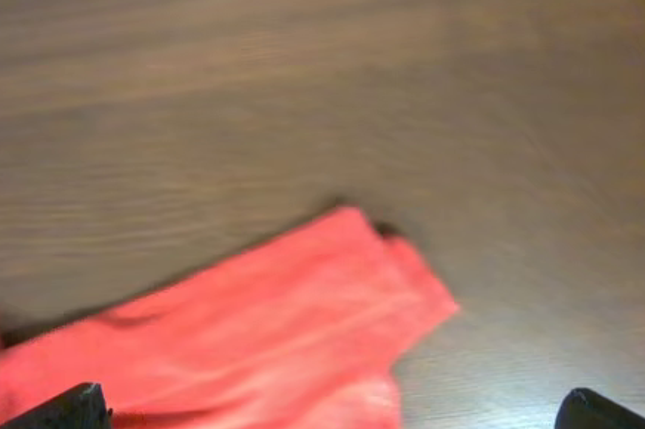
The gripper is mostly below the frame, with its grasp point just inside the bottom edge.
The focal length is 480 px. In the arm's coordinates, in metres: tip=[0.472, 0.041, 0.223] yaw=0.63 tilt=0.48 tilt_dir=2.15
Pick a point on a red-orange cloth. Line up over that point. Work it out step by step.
Red-orange cloth: at (238, 361)
Where the gripper would land: (325, 303)
Error right in the image ≈ -0.058 m
Error up in the image ≈ -0.038 m
Image right, in the arm's axes = (cos(yaw), sin(yaw)) = (cos(0.63), sin(0.63)) = (0.808, 0.589)
Image up, in the arm's axes = (-sin(yaw), cos(yaw)) = (-0.589, 0.808)
Move = error right × image right + error up × image up = -0.058 × (0.808, 0.589) + (-0.038) × (-0.589, 0.808) = (-0.024, -0.065) m
Target = tip + move = (0.472, 0.041) + (-0.024, -0.065) = (0.448, -0.024) m
Length of the move = √((-0.024)² + (-0.065)²) = 0.069 m
Lined up before the move (within 0.02 m)? 0.069 ≥ 0.02, so no
